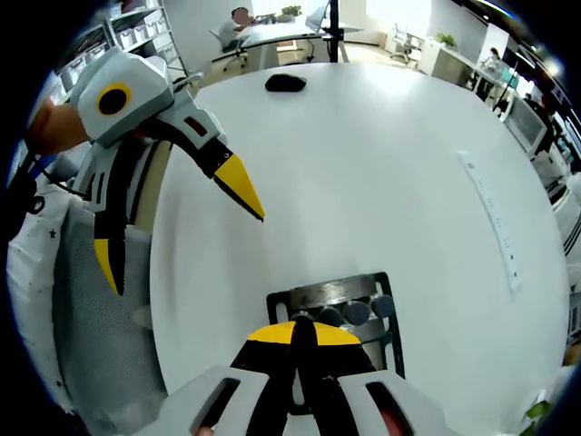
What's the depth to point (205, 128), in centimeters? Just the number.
11.3
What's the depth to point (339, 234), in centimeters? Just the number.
22.4
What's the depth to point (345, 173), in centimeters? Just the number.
25.6
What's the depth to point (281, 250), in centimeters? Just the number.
22.1
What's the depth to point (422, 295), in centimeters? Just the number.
18.9
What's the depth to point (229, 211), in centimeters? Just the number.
24.5
